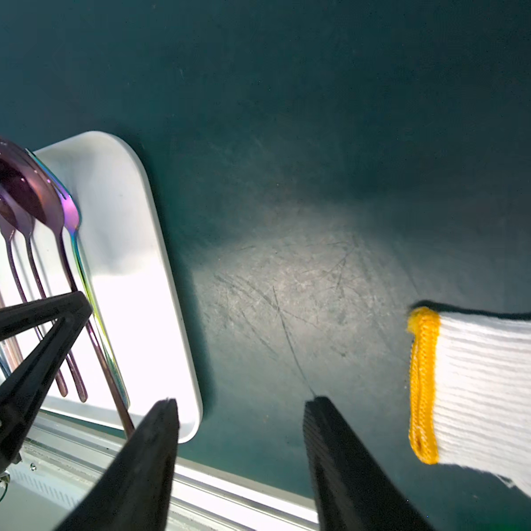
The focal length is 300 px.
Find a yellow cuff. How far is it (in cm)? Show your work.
Location: (422, 325)
Edge pixels: (423, 307), (423, 462)
Size in the image = 462 - 307 = 155 px
Real size ≈ 7.7 cm
Distance = focal length * real size / size in the image = 300 * 7.7 / 155 = 14.9 cm
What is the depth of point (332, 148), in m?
0.15
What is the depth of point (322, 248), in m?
0.16
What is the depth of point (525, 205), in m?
0.12
